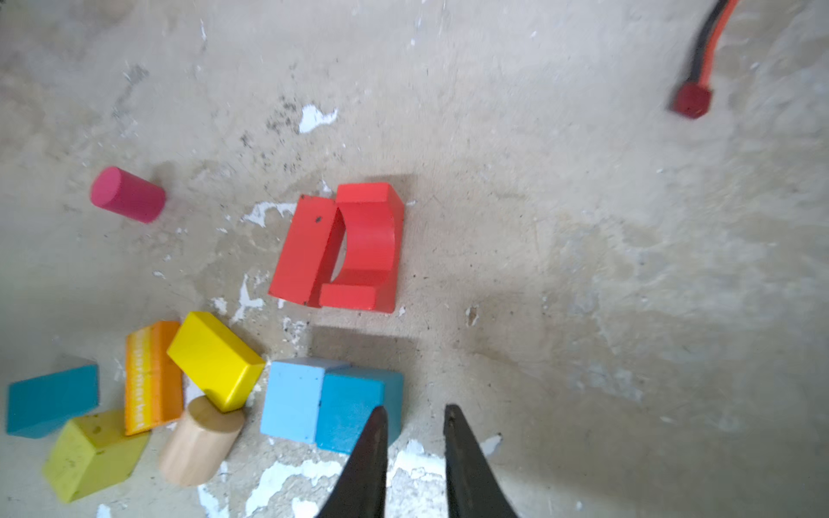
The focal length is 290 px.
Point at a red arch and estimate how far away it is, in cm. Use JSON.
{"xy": [370, 246], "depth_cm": 16.2}
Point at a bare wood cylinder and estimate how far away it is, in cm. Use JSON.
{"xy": [200, 441], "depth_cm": 14.7}
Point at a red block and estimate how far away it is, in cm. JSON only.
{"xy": [307, 251], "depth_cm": 16.8}
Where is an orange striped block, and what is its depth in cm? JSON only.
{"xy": [152, 377], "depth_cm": 17.9}
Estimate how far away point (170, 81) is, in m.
0.27
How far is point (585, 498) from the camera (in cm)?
12.2
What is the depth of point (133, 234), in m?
0.23
